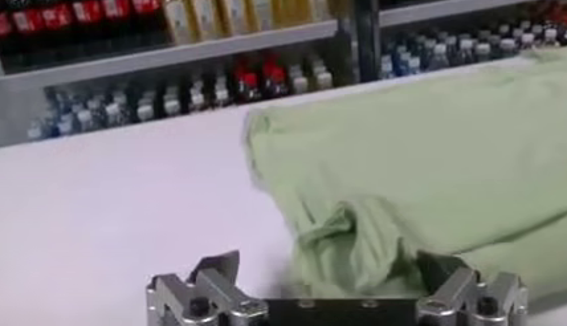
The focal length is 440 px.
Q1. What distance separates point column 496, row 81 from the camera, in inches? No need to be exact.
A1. 17 inches

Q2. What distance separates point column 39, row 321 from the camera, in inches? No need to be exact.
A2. 10 inches

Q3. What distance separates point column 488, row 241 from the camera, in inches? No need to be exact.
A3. 10 inches

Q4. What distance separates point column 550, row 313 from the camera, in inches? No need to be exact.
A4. 8 inches

